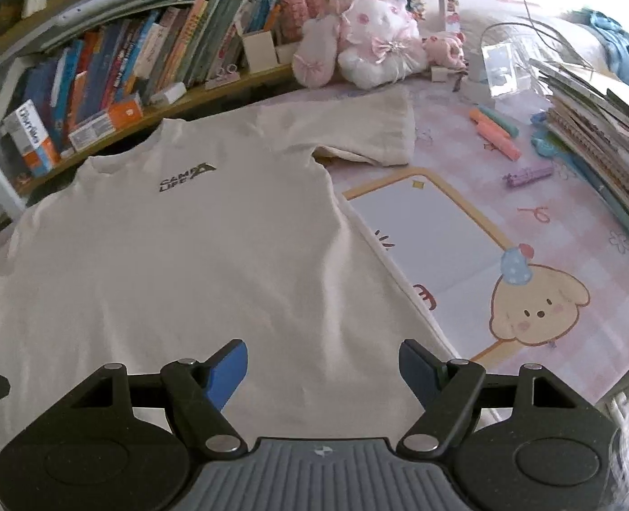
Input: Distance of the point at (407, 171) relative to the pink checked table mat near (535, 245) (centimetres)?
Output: ~15.4 cm
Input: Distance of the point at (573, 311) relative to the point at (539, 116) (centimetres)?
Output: ~31.4 cm
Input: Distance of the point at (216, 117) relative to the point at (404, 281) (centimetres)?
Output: ~42.6 cm
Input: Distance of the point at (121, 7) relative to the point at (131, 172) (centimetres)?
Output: ~28.7 cm
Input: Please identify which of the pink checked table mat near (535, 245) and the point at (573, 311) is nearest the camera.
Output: the point at (573, 311)
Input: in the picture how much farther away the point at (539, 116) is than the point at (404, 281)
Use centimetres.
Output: ~12.0 cm
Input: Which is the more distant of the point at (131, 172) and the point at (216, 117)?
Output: the point at (216, 117)
